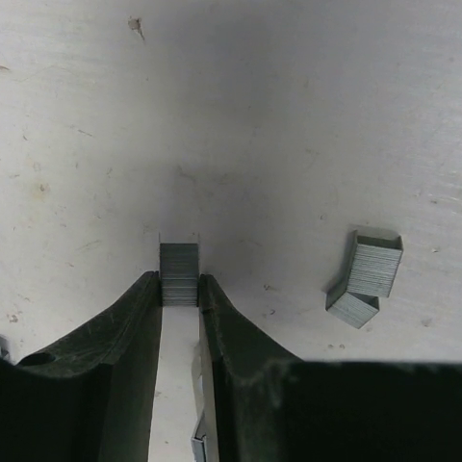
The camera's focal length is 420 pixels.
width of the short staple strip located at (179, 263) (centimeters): 1.3
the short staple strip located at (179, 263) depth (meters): 0.140
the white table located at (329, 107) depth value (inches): 4.3
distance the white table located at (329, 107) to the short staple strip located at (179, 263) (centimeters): 6.7
